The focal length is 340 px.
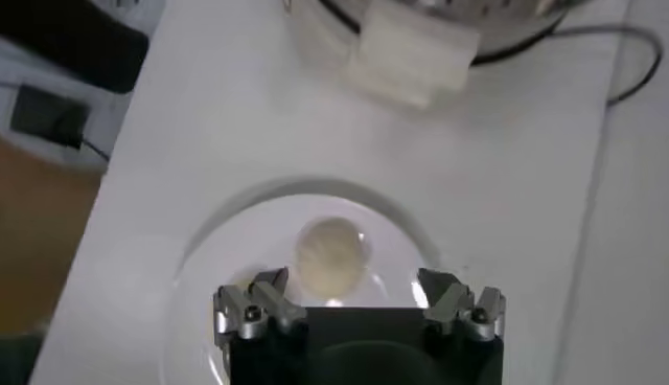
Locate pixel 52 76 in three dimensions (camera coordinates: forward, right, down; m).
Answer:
(0.816, -0.687, -0.281)

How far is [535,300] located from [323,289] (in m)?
0.258

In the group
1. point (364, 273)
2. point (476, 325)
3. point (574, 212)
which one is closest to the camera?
point (476, 325)

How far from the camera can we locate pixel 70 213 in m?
0.969

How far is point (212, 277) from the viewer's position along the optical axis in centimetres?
35.8

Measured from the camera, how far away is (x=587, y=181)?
0.428 metres

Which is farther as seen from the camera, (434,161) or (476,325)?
(434,161)

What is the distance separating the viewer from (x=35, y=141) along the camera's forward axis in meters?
0.812

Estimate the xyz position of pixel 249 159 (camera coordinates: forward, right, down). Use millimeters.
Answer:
(379, -99, -38)

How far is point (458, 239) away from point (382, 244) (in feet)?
0.316

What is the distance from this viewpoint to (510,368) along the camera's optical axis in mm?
400

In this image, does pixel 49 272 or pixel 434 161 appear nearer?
pixel 434 161

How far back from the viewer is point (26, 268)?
3.107ft

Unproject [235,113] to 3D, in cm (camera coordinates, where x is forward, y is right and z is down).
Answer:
(38.1, -11.5, -9.0)

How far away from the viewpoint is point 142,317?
1.164 feet

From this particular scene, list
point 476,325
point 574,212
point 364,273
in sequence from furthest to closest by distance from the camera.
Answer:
point 574,212
point 364,273
point 476,325

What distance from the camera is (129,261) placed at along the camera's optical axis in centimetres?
35.7

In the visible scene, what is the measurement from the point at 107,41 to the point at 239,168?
0.630 metres

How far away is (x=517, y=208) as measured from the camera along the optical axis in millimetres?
414

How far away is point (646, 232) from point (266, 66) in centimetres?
51.1

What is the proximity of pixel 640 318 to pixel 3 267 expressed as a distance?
1396 millimetres

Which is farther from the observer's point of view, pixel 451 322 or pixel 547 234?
pixel 547 234

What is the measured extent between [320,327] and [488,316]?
0.074 metres
